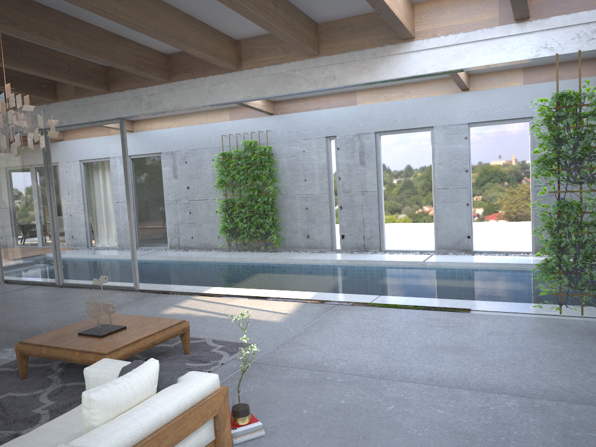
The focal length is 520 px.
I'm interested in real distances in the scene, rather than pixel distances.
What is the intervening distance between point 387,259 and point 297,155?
3178 mm

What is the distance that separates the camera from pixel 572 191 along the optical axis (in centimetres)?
526

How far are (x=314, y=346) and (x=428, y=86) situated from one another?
6.75m

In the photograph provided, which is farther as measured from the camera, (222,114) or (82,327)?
(222,114)

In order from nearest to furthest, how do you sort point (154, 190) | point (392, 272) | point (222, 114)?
point (392, 272) → point (222, 114) → point (154, 190)

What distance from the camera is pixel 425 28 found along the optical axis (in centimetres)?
574

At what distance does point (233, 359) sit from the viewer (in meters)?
4.81

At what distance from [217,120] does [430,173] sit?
205 inches

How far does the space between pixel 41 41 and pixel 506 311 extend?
599 cm

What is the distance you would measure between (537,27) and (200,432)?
4946mm

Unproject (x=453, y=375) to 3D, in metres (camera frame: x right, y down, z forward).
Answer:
(1.24, 1.22, 4.14)

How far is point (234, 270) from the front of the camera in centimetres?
997

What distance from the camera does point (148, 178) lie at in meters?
13.4

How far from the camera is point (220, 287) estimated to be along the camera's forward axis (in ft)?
27.9

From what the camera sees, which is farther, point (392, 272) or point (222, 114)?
point (222, 114)

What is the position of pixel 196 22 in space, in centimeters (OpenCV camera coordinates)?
(-119, -236, 606)

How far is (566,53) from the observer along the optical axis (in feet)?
17.0

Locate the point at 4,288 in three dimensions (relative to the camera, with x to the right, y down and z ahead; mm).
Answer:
(-5183, 1158, 9129)

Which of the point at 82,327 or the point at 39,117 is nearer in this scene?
the point at 39,117

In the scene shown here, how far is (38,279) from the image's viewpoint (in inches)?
369

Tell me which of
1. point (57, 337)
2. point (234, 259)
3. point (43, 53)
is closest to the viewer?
point (57, 337)

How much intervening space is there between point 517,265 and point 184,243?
25.8ft

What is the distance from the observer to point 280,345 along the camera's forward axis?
5145 mm
